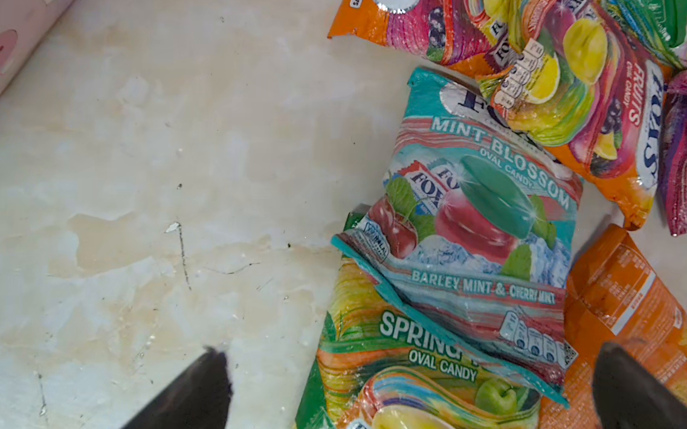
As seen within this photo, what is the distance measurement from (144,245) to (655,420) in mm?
237

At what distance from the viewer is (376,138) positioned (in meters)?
0.26

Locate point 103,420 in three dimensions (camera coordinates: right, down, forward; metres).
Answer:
(-0.112, 0.090, 0.238)

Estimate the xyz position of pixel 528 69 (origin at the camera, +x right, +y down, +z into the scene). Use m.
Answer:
(0.107, -0.078, 0.212)

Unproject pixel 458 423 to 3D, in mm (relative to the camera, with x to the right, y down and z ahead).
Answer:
(58, 94, 211)

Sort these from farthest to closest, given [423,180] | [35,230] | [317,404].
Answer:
[35,230] → [317,404] → [423,180]

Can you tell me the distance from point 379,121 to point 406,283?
10.6 cm

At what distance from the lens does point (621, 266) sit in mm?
242

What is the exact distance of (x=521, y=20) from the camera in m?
0.22

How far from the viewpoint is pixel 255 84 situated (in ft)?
0.84

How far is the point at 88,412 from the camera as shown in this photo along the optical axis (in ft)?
0.78

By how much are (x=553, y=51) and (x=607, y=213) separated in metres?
0.12

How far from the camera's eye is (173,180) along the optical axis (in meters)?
0.25

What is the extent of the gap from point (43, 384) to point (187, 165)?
11.5 cm

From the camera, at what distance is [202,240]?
9.74 inches

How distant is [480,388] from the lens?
214 mm

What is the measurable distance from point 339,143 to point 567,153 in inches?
5.58

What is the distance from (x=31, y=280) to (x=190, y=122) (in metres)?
0.10

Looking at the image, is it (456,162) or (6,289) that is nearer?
(456,162)

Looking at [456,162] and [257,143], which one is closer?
[456,162]

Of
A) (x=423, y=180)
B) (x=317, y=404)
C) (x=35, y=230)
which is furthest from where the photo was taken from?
(x=35, y=230)

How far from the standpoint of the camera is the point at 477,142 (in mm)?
219
